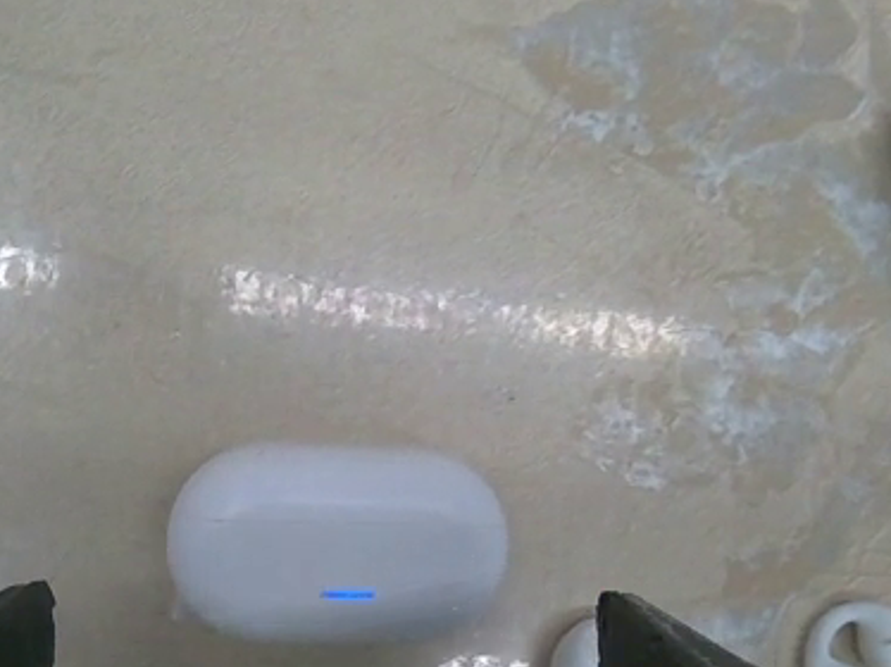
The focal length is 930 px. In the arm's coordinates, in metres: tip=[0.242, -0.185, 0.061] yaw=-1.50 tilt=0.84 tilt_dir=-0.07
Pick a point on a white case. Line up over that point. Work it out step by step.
White case: pixel (337, 541)
Where the gripper would land: (305, 590)
Error right in the picture ≈ 0.006 m
Error up in the picture ≈ 0.009 m
Picture right, in the arm's axes = (cos(yaw), sin(yaw)) = (cos(-1.50), sin(-1.50)) = (0.071, -0.997)
Picture up, in the arm's axes = (-sin(yaw), cos(yaw)) = (0.997, 0.071)
Move = error right × picture right + error up × picture up = 0.006 × (0.071, -0.997) + 0.009 × (0.997, 0.071) = (0.009, -0.005) m
Goal = tip + move = (0.242, -0.185) + (0.009, -0.005) = (0.251, -0.190) m
Length of the move = √(0.009² + (-0.005)²) = 0.010 m
Already lined up (within 0.02 m)? 0.010 < 0.02, so yes
